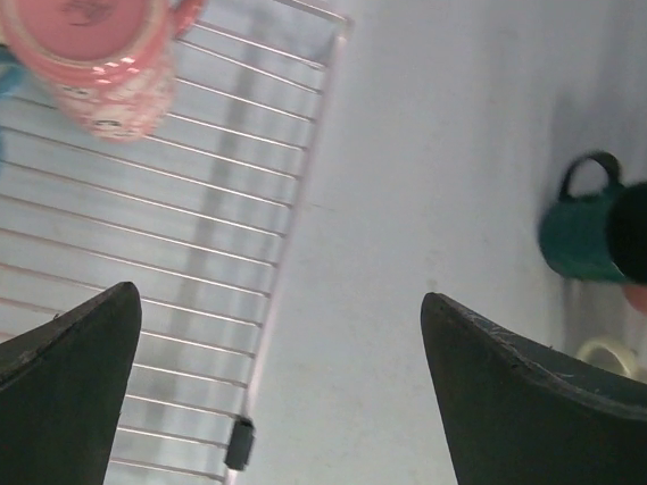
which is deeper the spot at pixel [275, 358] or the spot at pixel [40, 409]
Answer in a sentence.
The spot at pixel [275, 358], it's more distant.

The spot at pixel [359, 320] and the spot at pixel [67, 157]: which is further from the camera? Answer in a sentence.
The spot at pixel [359, 320] is the more distant one.

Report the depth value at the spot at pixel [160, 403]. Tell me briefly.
Estimated at 38.9 cm.

